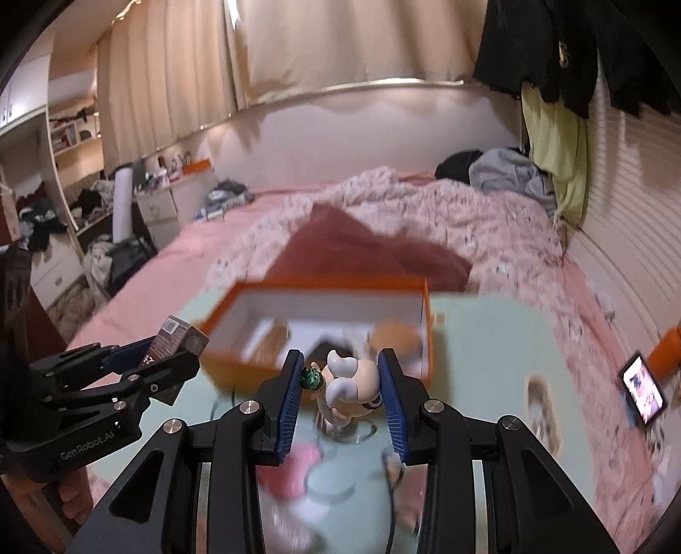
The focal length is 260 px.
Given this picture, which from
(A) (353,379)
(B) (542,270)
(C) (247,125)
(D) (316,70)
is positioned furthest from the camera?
(C) (247,125)

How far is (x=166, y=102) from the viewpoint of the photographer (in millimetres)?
1137

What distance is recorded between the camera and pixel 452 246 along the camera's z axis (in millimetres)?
719

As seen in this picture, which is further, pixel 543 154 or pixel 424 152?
pixel 424 152

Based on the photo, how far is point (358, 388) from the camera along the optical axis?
10.8 cm

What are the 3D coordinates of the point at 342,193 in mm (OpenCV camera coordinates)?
(3, -405, 1044)

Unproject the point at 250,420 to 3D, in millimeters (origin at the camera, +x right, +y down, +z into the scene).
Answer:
(-28, 40, 71)

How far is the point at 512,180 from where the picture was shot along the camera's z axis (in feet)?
2.872

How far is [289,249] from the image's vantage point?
1.568ft

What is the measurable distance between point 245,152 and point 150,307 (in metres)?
1.129

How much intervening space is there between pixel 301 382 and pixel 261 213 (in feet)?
4.190

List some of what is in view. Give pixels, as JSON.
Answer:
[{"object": "box", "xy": [426, 324]}]

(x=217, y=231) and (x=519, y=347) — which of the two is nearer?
(x=519, y=347)

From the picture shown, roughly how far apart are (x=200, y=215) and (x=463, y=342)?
1557 millimetres

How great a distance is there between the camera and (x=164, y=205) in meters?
1.253

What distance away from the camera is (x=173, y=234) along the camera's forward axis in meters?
1.360

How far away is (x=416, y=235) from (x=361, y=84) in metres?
0.986

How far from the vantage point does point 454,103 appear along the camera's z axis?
3.373ft
